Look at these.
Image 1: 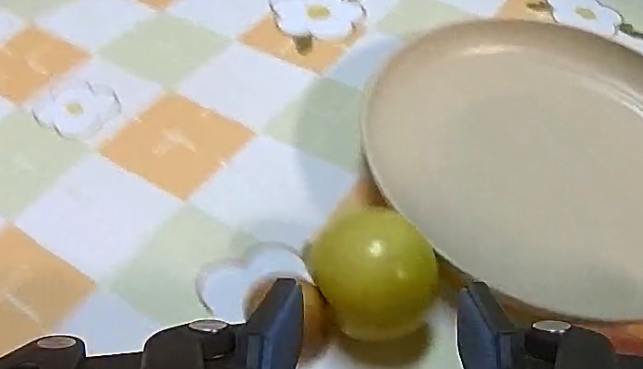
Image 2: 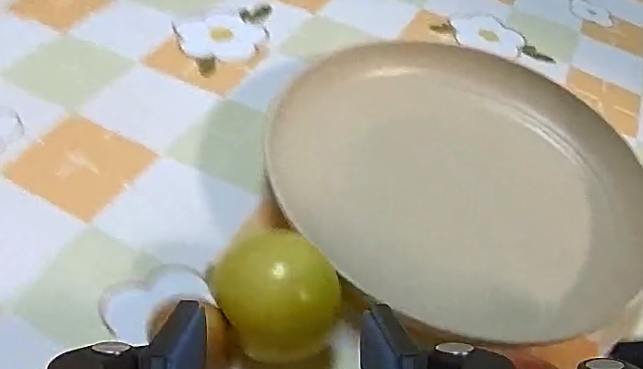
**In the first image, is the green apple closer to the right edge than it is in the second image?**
yes

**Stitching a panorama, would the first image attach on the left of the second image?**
yes

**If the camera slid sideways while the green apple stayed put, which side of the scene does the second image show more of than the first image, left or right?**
right

